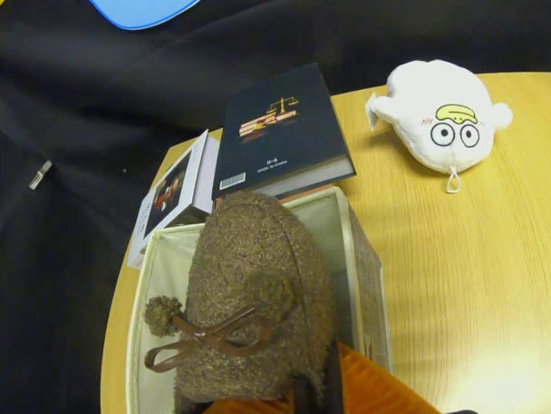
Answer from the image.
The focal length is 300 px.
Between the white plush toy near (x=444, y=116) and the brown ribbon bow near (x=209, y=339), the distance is 34.9 centimetres.
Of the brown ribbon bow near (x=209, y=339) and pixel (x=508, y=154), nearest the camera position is the brown ribbon bow near (x=209, y=339).
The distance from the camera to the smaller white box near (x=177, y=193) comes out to 44.0 centimetres.
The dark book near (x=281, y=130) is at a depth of 37.2 centimetres.
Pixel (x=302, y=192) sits 33.8 centimetres from the camera.
